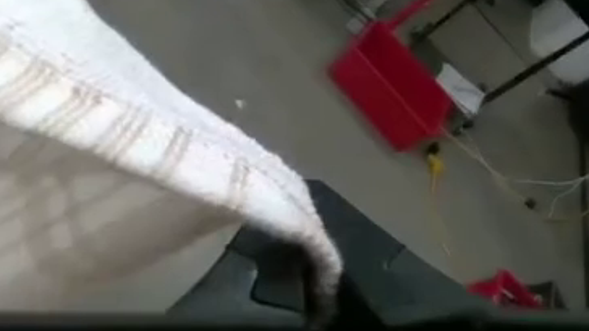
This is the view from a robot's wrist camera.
[request] In this picture, how far from the camera is the spot at <274, 34> (m)? Roughly is fine. Number only.
[reply] 2.4
[request] Please compute the straight-line distance between the spot at <295, 41> and the spot at <165, 50>. Measure in m. Roughly is fine. Number only.
[reply] 0.8
[request] Measure how far the spot at <555, 254> and the spot at <434, 112> are from each other. Measure in m. Roughly is fine. Number only.
[reply] 1.3
